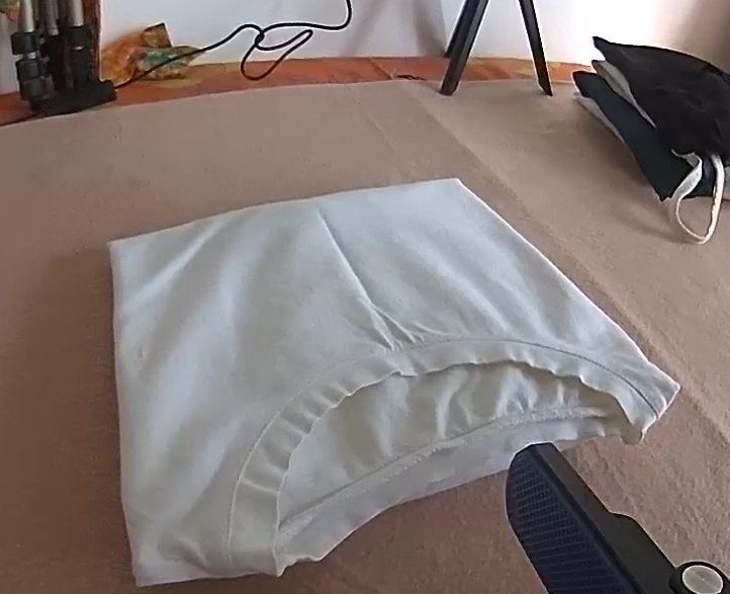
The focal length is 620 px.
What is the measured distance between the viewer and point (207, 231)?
326 mm

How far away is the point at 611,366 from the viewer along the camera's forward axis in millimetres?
269

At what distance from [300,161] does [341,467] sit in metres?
0.269

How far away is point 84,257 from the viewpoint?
33.6cm

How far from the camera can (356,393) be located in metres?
0.249

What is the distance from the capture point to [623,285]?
1.219ft

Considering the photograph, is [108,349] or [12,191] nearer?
[108,349]

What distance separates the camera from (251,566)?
18.9 centimetres

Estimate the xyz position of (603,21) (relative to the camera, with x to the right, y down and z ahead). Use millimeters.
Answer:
(336, -358, 742)

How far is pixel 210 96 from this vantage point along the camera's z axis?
1.713ft

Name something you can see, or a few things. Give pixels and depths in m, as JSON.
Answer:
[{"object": "white garment", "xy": [340, 344], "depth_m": 0.265}]

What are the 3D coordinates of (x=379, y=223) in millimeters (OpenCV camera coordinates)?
(8, -39, 333)

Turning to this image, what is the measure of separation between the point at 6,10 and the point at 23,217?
21.4cm

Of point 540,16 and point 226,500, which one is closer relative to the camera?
point 226,500

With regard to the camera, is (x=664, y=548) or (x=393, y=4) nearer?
(x=664, y=548)

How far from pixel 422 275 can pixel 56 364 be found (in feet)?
0.602

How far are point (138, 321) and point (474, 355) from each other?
0.151m

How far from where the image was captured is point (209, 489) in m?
0.208
